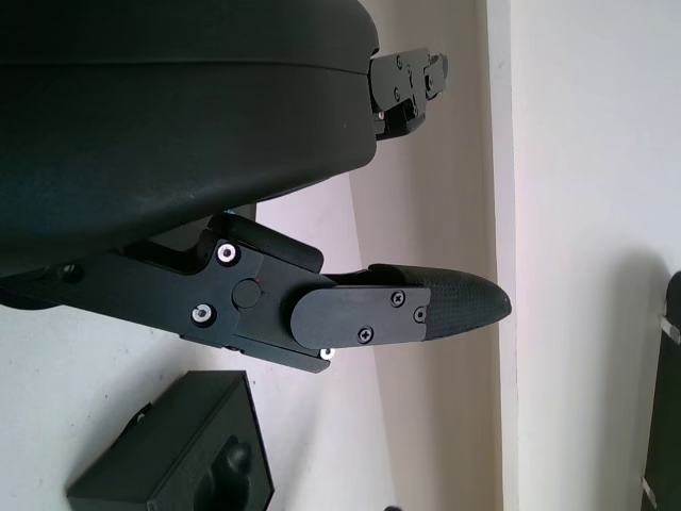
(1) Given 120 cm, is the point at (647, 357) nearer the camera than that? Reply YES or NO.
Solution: YES
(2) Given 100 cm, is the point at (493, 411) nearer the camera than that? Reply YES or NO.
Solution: YES
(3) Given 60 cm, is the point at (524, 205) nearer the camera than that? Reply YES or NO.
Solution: YES
